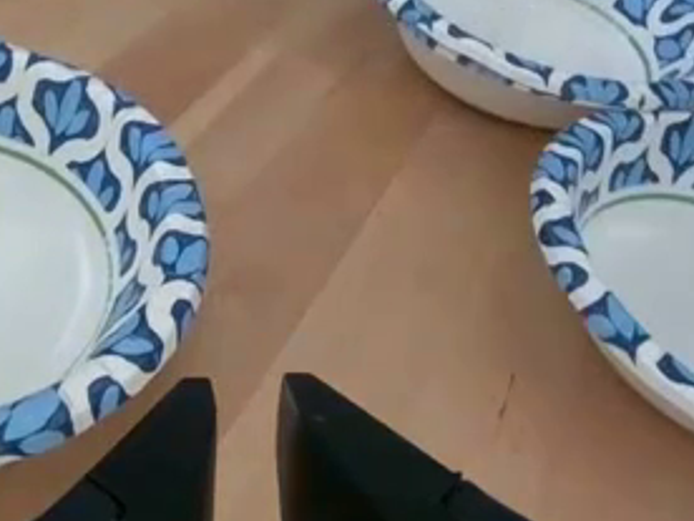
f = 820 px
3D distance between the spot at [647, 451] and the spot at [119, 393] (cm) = 19
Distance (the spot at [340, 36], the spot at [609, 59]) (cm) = 14
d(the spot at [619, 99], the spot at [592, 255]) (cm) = 7
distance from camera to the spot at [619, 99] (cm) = 38
